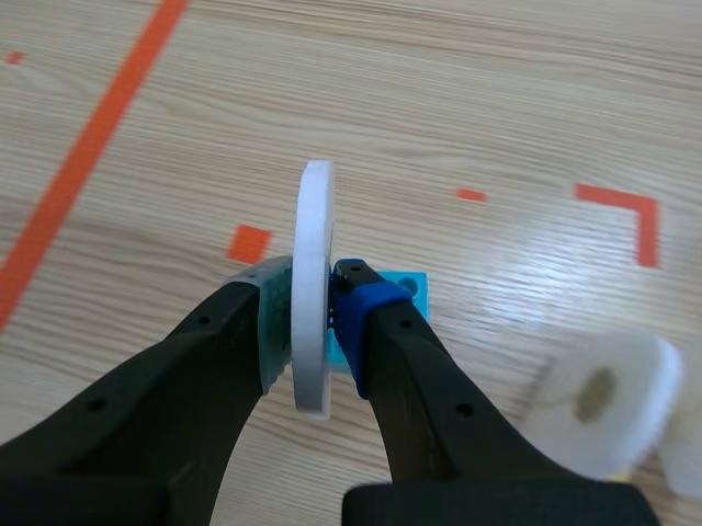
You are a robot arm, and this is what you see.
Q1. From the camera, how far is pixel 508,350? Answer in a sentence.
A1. It's about 8.0 inches away.

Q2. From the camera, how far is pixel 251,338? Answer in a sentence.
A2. It's about 3.8 inches away.

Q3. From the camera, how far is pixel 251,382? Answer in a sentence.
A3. It's about 3.9 inches away.

